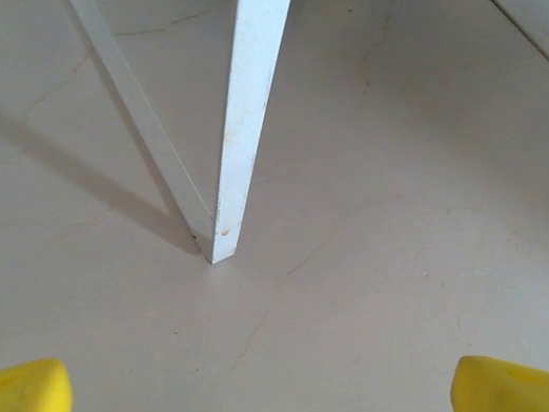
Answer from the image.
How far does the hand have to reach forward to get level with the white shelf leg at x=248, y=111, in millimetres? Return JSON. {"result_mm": 31}
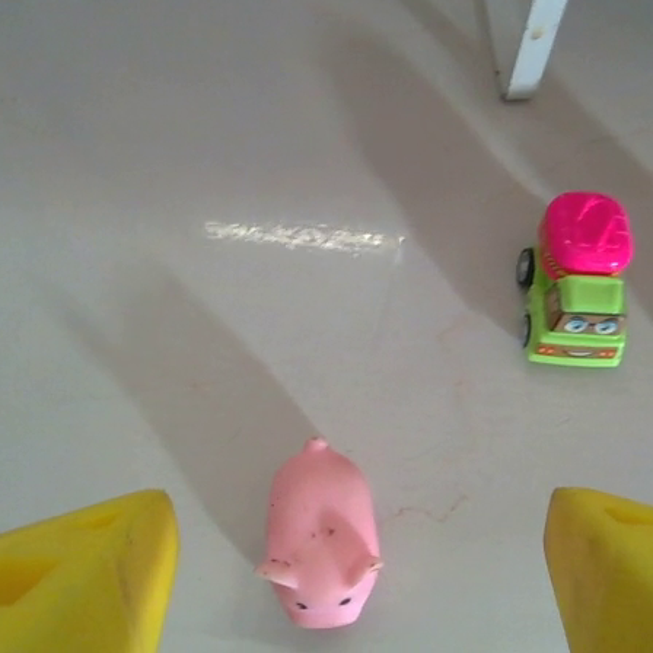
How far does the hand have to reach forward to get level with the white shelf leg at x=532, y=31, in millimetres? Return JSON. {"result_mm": 151}
